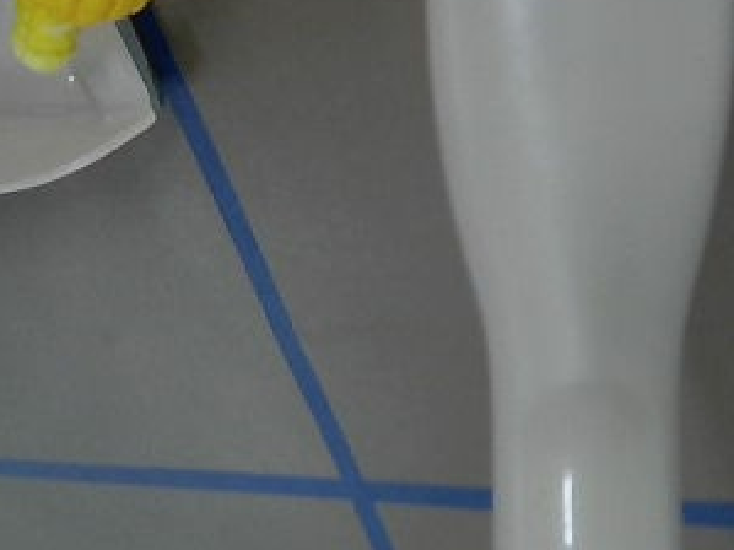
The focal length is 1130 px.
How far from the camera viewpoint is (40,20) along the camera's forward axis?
32.3 centimetres

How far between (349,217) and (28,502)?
0.285 metres

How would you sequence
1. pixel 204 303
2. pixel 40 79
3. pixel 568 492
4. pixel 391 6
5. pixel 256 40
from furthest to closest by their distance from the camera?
pixel 204 303 → pixel 40 79 → pixel 256 40 → pixel 391 6 → pixel 568 492

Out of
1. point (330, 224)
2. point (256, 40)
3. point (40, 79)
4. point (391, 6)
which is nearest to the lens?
point (391, 6)

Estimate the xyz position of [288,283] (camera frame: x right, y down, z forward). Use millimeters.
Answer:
(-26, 3, 387)

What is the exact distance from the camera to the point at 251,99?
0.352 metres

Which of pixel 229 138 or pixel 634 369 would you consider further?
pixel 229 138

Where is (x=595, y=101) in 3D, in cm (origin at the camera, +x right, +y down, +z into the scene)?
(2.5, -1.9, 12.2)

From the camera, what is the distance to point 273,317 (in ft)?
1.314

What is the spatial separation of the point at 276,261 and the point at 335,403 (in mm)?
59

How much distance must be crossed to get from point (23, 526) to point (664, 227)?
511 mm

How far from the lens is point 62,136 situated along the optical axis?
0.378 m

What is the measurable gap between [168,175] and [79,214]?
52 mm

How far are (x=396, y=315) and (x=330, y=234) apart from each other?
0.034 m

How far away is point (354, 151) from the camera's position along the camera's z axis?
0.341 metres

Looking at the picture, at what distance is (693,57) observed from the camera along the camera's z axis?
0.407 ft

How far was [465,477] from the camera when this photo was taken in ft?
1.293

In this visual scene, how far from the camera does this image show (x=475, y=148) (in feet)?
0.420

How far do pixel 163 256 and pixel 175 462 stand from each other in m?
0.107

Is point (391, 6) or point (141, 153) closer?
point (391, 6)

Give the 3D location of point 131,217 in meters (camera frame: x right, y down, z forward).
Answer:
(-0.082, -0.021, 0.410)

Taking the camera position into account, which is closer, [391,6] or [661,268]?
[661,268]

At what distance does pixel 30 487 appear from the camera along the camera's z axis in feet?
1.814
